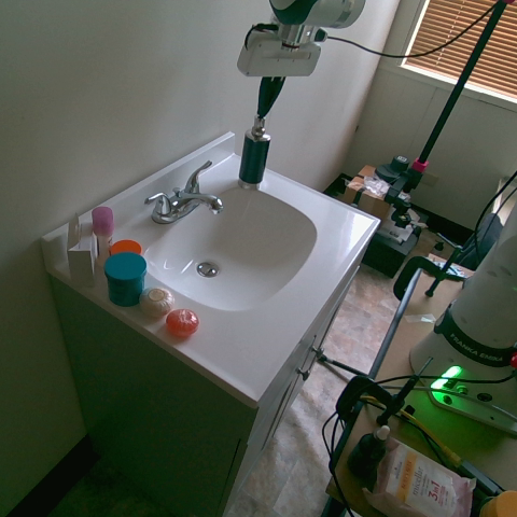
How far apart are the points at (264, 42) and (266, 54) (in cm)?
2.9
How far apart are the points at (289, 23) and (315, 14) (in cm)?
4.4
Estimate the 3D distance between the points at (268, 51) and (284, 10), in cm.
15.3
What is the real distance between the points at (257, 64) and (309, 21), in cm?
15.5
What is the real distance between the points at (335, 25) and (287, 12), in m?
0.114
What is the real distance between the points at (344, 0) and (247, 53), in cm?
20.1
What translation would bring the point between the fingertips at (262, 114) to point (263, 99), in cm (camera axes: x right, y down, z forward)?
0.0, -2.2, -3.5
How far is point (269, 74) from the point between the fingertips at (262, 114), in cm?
10.7
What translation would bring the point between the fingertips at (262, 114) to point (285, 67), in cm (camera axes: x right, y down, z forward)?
4.5, -7.3, -8.2
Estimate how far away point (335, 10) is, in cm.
72.2
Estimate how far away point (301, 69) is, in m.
0.933
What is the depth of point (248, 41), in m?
0.821
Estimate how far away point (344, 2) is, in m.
0.721
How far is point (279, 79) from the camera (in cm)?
92.6
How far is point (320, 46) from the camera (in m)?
0.912
